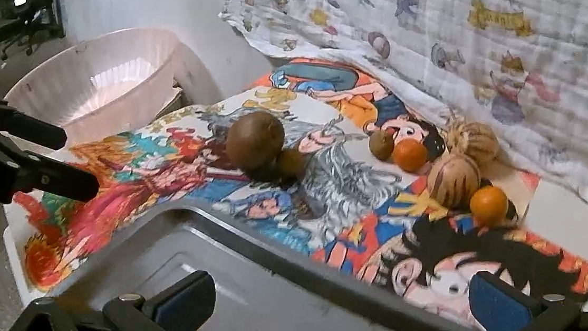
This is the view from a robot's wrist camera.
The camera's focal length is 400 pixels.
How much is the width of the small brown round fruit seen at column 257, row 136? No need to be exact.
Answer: Approx. 6 cm.
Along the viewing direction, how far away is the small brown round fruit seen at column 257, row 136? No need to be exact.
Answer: Approx. 35 cm.
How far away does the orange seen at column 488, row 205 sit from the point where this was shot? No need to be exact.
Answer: Approx. 33 cm.
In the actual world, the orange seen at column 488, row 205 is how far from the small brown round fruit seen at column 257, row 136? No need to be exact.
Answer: Approx. 22 cm.
